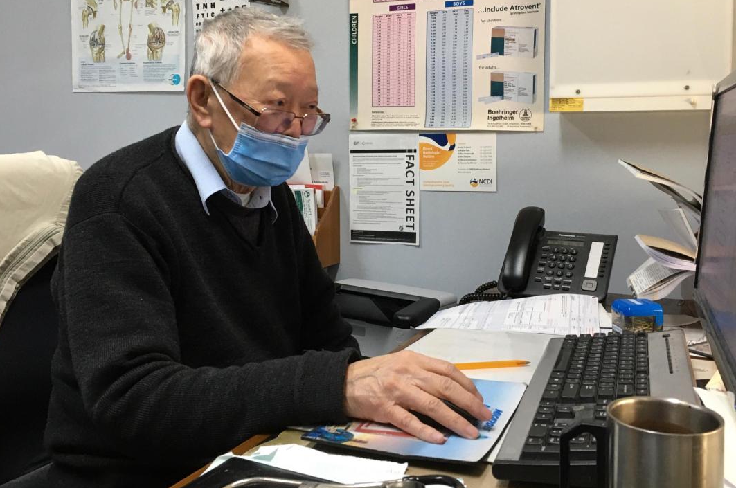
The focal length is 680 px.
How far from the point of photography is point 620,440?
471 millimetres

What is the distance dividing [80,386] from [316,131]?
593 mm

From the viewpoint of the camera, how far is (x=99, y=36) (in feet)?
7.52

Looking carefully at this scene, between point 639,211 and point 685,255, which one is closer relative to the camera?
point 685,255

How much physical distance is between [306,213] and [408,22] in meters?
0.60

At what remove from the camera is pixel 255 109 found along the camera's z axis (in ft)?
3.66

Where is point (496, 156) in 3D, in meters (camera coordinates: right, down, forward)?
(0.34, -0.24, 1.81)

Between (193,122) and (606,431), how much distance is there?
34.5 inches

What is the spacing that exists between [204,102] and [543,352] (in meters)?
0.68

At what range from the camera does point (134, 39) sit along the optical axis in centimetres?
223

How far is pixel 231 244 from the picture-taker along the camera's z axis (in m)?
1.11

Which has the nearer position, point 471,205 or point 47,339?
point 47,339

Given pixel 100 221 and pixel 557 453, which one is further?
pixel 100 221

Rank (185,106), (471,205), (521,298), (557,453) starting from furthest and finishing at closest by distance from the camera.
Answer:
(185,106) → (471,205) → (521,298) → (557,453)

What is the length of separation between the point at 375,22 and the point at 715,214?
1.25 m

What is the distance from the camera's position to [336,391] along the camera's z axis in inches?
30.8

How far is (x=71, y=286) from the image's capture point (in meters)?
0.89

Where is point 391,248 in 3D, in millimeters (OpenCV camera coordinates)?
(68, 14, 1958)

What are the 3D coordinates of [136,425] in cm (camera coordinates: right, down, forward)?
(-27, 21, 81)

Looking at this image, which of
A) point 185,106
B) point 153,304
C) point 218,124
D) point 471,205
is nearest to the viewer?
point 153,304

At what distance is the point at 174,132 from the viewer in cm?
115

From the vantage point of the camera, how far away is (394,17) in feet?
6.17

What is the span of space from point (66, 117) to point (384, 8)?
1229 mm
